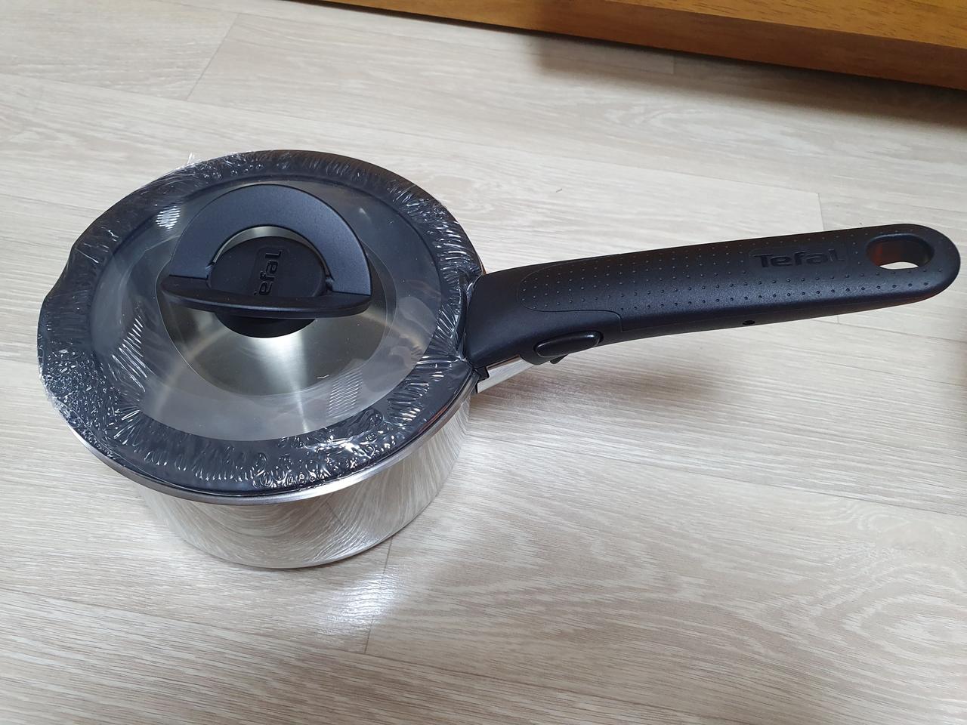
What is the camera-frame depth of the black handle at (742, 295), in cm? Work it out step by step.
Edges: (466, 328), (955, 243)
Actual size across the line of sight: about 19.6 cm
Apparent size = sqrt((955 - 466)^2 + (328 - 243)^2) = 496 px
Focal length: about 730 px
Depth = focal length * actual size / apparent size = 730 * 19.6 / 496 = 28.8 cm
